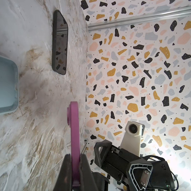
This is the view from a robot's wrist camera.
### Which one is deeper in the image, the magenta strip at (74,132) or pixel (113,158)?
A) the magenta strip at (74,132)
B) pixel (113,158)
B

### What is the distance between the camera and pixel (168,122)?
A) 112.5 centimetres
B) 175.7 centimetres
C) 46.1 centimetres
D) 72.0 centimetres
D

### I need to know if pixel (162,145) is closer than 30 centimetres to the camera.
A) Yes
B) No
B

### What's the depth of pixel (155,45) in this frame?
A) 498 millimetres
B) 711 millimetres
B

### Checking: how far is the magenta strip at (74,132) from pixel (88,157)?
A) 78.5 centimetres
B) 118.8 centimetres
A

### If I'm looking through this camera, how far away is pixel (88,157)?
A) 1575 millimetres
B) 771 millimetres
B

